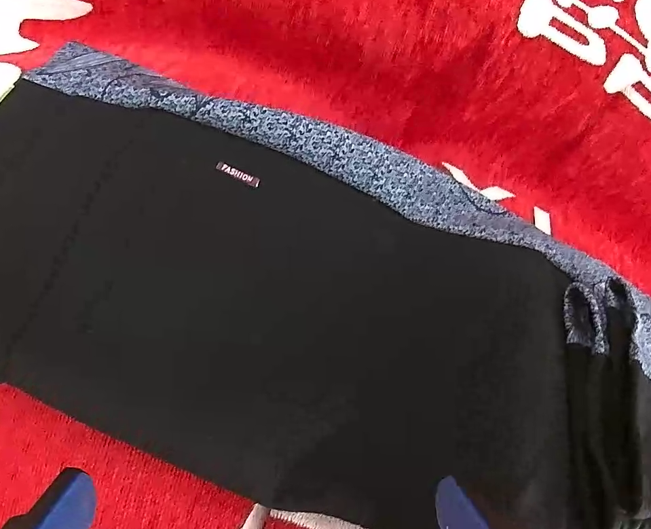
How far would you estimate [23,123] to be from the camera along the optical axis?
169mm

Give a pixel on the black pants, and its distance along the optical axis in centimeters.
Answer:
(234, 322), 16.9 centimeters

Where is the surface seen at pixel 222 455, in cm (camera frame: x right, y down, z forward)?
(-3.8, 7.0, 14.1)

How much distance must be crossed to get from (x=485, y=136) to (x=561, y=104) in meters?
0.069

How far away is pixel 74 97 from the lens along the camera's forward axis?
0.601 feet

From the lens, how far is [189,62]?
0.276 m

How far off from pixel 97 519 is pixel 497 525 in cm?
14.5

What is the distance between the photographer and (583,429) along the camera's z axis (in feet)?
0.594

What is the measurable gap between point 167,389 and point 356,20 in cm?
25.3

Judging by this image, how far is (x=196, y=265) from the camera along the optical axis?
173 millimetres

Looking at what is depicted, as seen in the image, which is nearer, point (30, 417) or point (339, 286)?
point (30, 417)

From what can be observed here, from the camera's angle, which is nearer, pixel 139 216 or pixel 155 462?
pixel 155 462

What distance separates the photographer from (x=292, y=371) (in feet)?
0.549

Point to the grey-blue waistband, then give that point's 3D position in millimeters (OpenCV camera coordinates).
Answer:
[329,153], at (3, -59, 215)

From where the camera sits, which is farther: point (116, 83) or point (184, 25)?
point (184, 25)

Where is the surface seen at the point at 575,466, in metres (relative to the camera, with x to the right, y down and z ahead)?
(0.135, 0.094, 0.172)

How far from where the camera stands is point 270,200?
19.9cm

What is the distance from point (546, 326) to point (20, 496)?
0.270m

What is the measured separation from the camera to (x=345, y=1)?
24.1 cm
